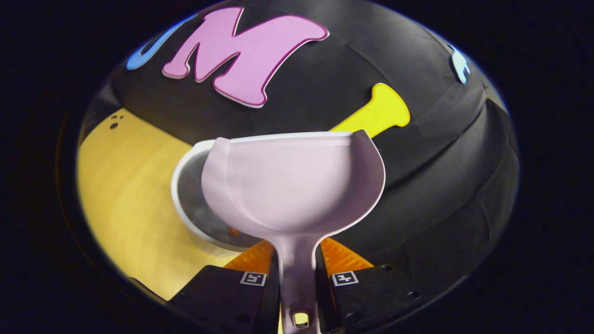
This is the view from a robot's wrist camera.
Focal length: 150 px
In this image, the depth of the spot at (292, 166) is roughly 0.185 m.
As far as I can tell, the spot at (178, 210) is 0.161 m from the camera.
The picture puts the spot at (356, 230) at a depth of 0.629 m.
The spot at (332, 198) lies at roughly 0.167 m from the camera.
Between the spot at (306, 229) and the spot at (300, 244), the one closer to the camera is the spot at (300, 244).
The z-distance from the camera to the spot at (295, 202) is 0.170 m.
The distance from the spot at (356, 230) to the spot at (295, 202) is 0.610 m.
